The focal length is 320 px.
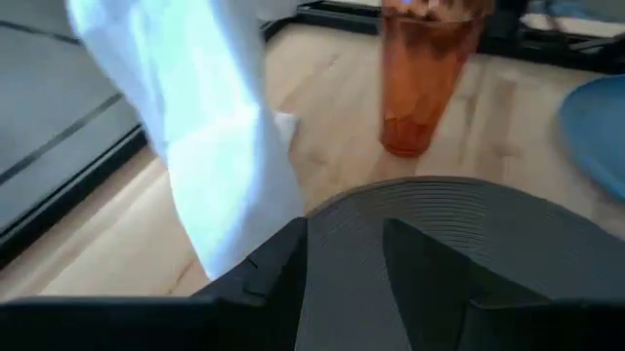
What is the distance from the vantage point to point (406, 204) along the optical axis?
32.3 centimetres

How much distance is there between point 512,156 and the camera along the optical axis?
1.190 ft

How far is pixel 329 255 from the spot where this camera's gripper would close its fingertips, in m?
0.186

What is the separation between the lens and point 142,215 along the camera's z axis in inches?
13.03

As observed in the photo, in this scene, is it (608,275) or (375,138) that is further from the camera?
(375,138)

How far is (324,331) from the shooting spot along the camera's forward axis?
24.6cm

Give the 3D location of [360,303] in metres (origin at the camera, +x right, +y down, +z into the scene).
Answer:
(0.038, 0.103, 0.259)

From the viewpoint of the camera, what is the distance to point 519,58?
1.638 ft

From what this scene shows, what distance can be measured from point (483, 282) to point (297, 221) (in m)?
0.055

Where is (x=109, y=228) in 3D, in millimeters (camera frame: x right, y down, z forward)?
(-211, 51, 323)

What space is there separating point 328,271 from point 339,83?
0.995ft

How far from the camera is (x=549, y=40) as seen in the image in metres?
0.491

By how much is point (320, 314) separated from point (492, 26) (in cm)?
49.5

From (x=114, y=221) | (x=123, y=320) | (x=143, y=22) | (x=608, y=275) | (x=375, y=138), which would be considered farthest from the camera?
(x=375, y=138)

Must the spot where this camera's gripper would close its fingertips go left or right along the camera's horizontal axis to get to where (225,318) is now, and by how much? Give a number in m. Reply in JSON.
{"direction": "left", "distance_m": 0.020}

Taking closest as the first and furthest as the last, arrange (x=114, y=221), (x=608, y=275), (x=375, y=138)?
(x=608, y=275) < (x=114, y=221) < (x=375, y=138)

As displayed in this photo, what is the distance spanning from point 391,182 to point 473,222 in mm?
89

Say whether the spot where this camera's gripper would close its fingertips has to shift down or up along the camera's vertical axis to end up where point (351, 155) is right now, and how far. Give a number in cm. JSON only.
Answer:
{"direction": "up", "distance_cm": 4.7}

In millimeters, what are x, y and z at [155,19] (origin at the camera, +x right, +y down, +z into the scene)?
(-78, -78, 154)

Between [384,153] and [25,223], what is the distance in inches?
15.07

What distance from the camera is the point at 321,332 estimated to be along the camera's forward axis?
0.806 feet

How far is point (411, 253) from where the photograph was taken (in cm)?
8.1

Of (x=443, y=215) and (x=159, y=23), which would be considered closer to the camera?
(x=159, y=23)

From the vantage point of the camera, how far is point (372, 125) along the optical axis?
1.348ft

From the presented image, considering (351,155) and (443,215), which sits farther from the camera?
(351,155)

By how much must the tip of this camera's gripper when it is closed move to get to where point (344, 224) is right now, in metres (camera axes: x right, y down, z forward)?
(0.019, 0.026, 0.201)

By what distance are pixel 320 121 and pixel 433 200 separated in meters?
0.178
